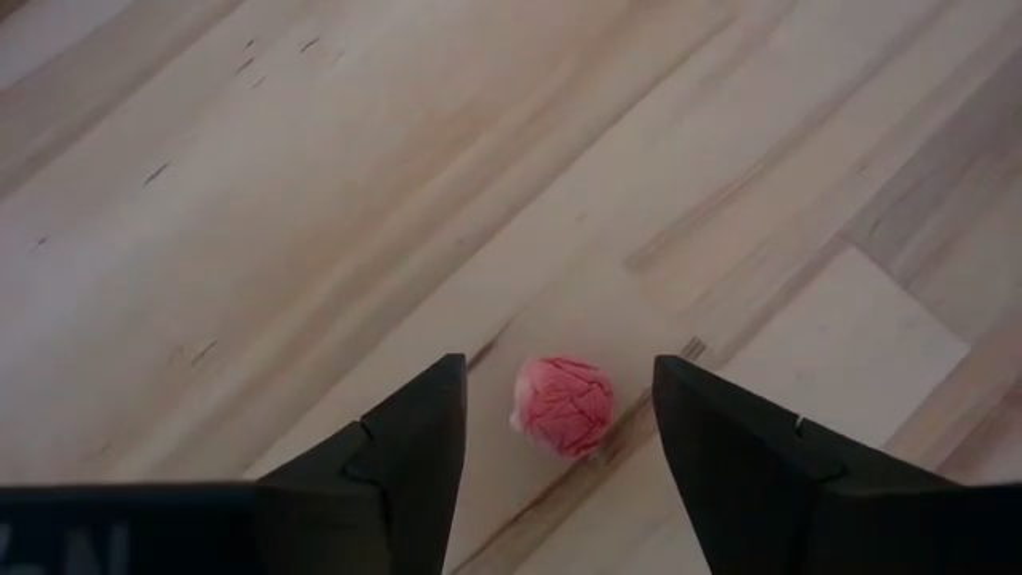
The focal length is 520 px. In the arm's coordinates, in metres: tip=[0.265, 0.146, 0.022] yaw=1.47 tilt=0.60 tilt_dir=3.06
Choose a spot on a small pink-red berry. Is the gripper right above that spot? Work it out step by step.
Small pink-red berry: pixel (562, 406)
Spot straight below the gripper: (557, 389)
Offset right in the image ~ 0.001 m
Offset up in the image ~ -0.004 m
Image right, in the arm's axes = (cos(yaw), sin(yaw)) = (cos(1.47), sin(1.47)) = (0.101, 0.995)
Image up, in the arm's axes = (-sin(yaw), cos(yaw)) = (-0.995, 0.101)
Move = offset right * image right + offset up * image up = 0.001 * (0.101, 0.995) + (-0.004) * (-0.995, 0.101) = (0.004, 0.001) m
New position = tip + move = (0.265, 0.146) + (0.004, 0.001) = (0.269, 0.147) m
Distance to move = sqrt(0.004**2 + 0.001**2) = 0.004 m
Lined up (within 0.02 m)? 0.004 < 0.02, so yes
